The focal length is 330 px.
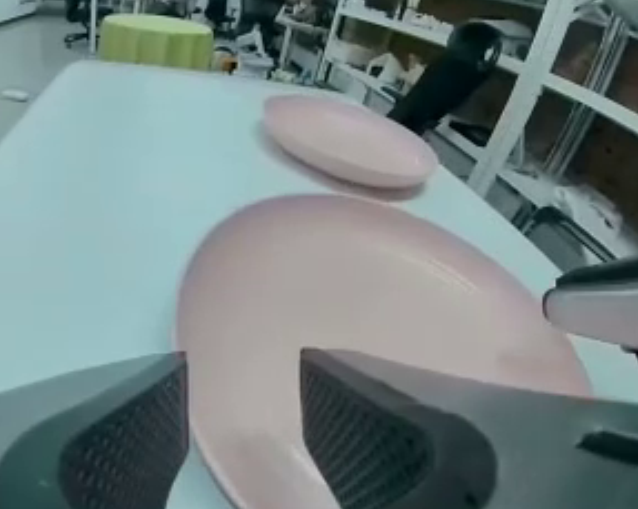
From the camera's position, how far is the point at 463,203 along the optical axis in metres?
0.454

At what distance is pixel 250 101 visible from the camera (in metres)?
0.512

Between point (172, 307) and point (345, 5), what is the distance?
3059mm

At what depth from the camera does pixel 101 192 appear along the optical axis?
241 millimetres

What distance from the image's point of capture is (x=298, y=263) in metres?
0.242

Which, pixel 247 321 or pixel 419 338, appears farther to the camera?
pixel 419 338

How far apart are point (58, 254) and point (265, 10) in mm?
4161

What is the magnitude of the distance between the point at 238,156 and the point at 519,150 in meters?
1.517

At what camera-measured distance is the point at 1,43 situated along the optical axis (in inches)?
94.00

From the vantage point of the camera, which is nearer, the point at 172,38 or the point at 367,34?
the point at 172,38

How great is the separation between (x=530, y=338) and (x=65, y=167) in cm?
40.6

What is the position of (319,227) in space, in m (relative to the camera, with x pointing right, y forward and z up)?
(0.000, 0.264, 0.020)

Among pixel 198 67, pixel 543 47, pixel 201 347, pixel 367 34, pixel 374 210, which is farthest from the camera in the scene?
pixel 367 34

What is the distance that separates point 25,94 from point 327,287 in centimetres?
288.0

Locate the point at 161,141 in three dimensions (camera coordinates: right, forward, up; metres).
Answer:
(-0.174, 0.329, 0.123)

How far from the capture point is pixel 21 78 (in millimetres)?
1896

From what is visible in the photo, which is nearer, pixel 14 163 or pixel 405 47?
pixel 14 163

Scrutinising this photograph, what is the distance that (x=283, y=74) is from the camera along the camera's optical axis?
2631 mm

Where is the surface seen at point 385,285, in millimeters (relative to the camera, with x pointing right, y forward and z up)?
(50, 260, -24)

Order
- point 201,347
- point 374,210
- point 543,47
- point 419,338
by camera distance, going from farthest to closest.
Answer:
point 543,47 → point 374,210 → point 419,338 → point 201,347

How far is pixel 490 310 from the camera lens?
0.258 meters

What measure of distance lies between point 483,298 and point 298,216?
0.158m

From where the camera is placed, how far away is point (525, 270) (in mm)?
378
